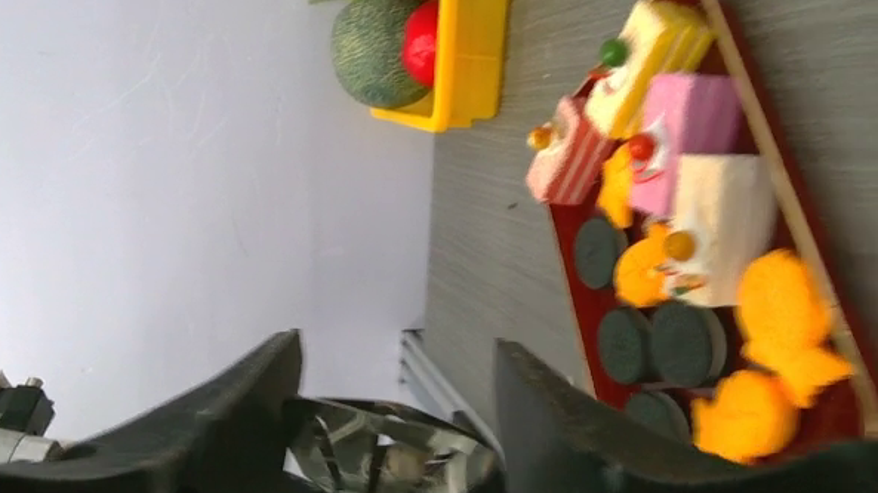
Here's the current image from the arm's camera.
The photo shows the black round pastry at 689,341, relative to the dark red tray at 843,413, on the left.
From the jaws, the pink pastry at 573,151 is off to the right as seen in the photo.
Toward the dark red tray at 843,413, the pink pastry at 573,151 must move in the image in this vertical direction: down.
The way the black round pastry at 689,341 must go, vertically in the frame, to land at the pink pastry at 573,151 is up.
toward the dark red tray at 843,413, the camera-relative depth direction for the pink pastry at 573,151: closer
